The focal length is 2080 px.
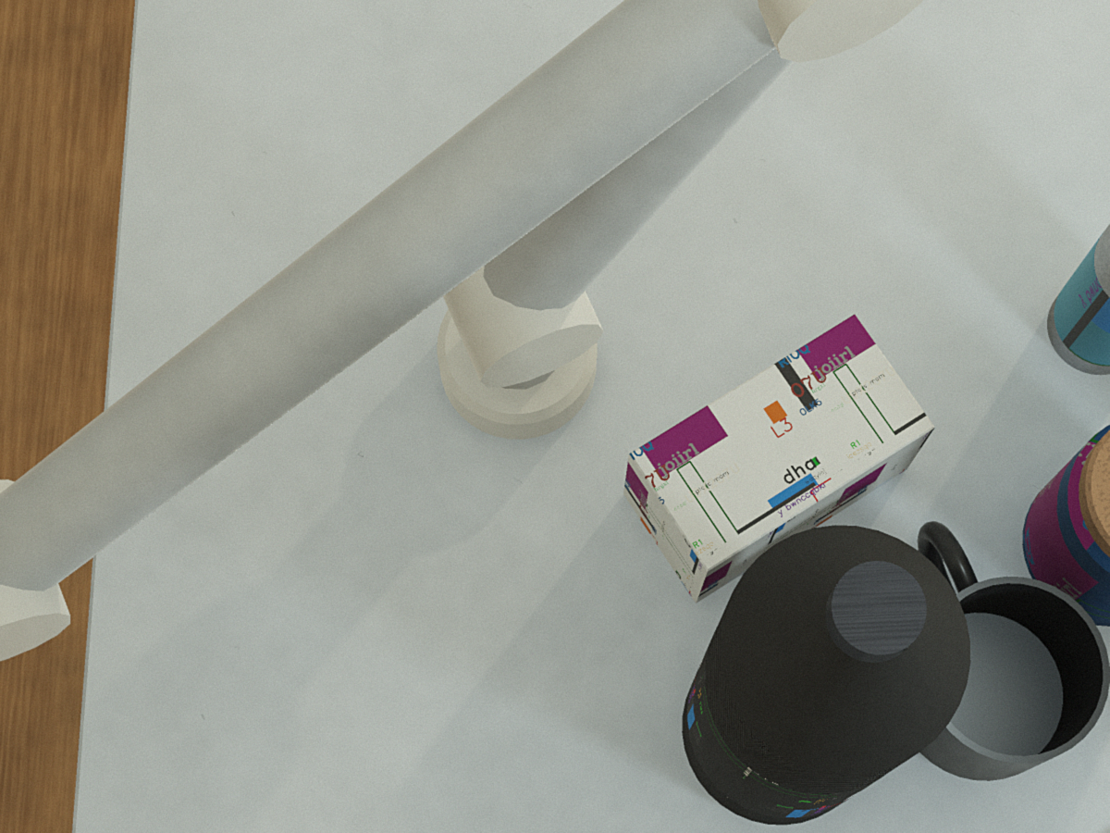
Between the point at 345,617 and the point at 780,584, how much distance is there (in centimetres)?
31.3

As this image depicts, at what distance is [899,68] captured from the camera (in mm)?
1044

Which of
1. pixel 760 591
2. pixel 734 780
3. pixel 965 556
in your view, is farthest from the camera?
pixel 965 556

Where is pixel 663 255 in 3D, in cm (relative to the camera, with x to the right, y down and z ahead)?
(5.3, -7.8, 101.7)

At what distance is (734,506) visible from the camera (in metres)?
0.904

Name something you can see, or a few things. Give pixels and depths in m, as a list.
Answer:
- mug (1017, 670): 0.959 m

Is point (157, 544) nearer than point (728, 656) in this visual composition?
No

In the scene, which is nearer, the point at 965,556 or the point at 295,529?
the point at 965,556

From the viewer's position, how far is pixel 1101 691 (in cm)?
88.4

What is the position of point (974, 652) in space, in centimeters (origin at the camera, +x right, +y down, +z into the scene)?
(19.4, 10.9, 96.1)

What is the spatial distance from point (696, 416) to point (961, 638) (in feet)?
0.723

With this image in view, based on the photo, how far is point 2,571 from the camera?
33.34 inches

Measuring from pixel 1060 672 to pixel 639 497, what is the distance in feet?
0.688

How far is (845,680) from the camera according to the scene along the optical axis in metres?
0.683

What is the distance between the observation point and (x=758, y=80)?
722mm

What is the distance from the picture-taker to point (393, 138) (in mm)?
1034

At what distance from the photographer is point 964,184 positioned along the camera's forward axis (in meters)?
1.027

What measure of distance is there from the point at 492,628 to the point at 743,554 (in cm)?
12.9
